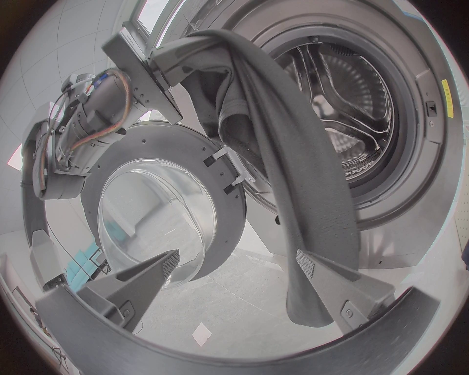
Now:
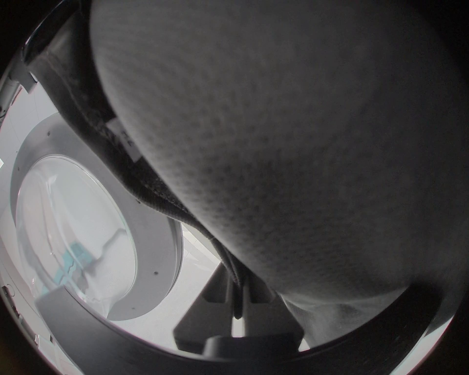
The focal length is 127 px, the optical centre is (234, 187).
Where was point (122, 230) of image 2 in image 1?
[212, 212]
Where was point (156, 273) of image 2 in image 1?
[226, 241]
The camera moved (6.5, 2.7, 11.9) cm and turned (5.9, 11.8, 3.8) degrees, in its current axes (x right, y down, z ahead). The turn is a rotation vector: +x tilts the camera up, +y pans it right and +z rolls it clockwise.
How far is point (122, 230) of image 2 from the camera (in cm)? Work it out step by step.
Same point in image 1: (212, 212)
Lens distortion: too large to triangulate
Estimated depth ~ 14.8 cm
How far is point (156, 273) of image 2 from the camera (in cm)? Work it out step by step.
Same point in image 1: (226, 241)
Lens distortion: too large to triangulate
Estimated depth ~ 17.7 cm
